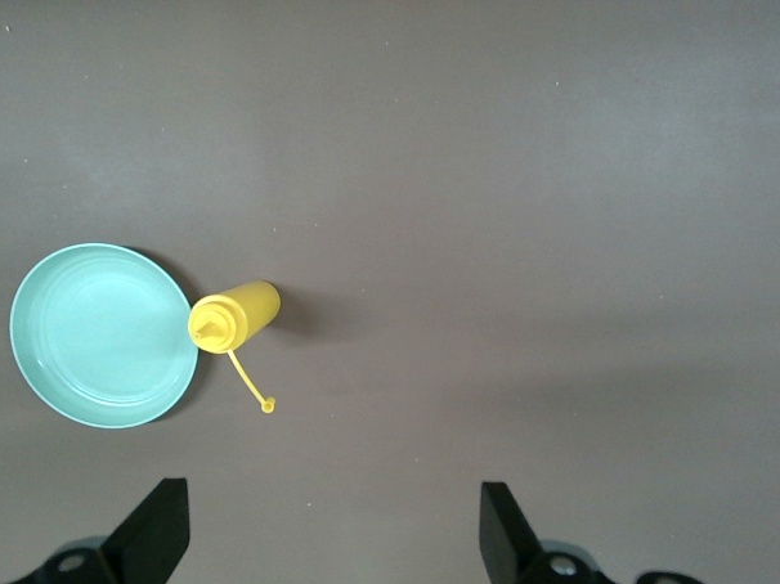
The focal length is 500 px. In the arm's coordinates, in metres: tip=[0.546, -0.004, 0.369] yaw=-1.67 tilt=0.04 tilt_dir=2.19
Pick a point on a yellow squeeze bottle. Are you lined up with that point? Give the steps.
Yellow squeeze bottle: at (227, 318)
Spot straight below the gripper: (368, 317)
Offset right in the image ≈ -0.103 m
Offset up in the image ≈ 0.024 m
Image right, in the arm's axes = (cos(yaw), sin(yaw)) = (cos(-1.67), sin(-1.67)) = (-0.099, -0.995)
Image up, in the arm's axes = (-sin(yaw), cos(yaw)) = (0.995, -0.099)
Move = offset right · image right + offset up · image up = -0.103 · (-0.099, -0.995) + 0.024 · (0.995, -0.099) = (0.034, 0.100) m
Target = tip + move = (0.546, -0.004) + (0.034, 0.100) = (0.580, 0.096) m
Length of the move = √(0.034² + 0.100²) = 0.106 m
Lined up (within 0.02 m)? 0.106 ≥ 0.02, so no
